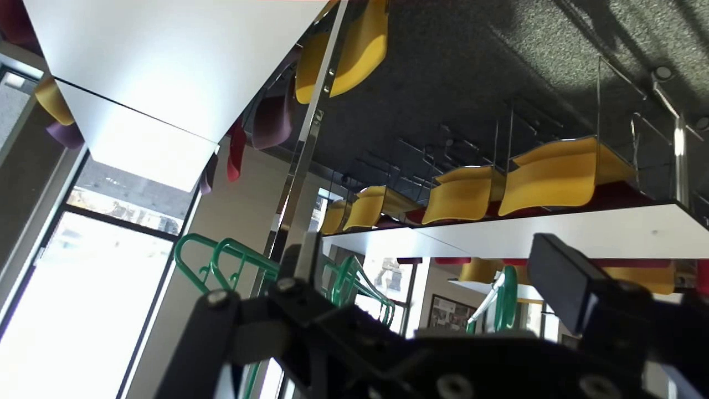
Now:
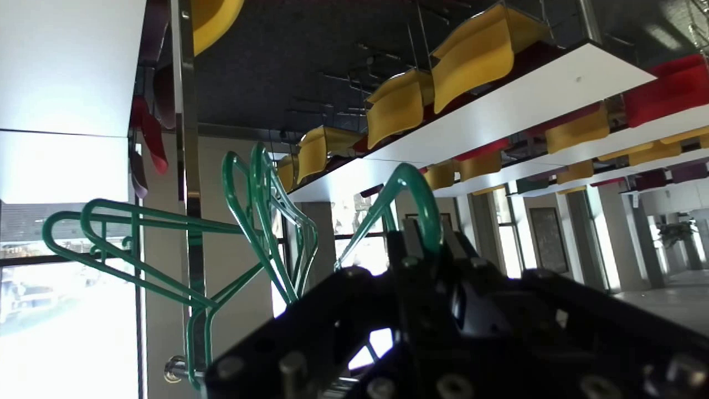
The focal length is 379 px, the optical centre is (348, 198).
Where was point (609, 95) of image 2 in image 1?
[682, 257]
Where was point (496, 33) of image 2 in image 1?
[582, 163]
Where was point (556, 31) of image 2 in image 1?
[642, 174]
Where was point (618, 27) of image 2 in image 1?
out of view
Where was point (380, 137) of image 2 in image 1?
[437, 217]
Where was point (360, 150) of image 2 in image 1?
[412, 219]
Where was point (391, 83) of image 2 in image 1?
[464, 171]
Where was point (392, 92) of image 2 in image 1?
[462, 180]
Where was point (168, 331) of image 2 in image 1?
[175, 323]
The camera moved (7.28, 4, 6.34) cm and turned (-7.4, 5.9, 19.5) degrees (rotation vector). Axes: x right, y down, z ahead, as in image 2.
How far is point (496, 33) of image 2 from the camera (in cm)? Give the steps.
Same point in image 1: (582, 163)
Lens distortion: small
Without the rotation = (582, 163) rotated by (7.4, -5.9, -19.5) degrees = (506, 48)
Disparity in y = 48 − 33 = 15 px
Pixels from centre = 48 − 198 = -150 px
Depth = (focal length × move down − pixels from centre × move ahead) / disparity = (379 × 4 − (-150) × 6.34) / 15 = (1516 − (-951)) / 15 = 2467 / 15 = 164.5 cm
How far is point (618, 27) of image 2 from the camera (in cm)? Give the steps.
Same point in image 1: out of view, so can't triangulate
Depth by eye ≈ 271.1 cm
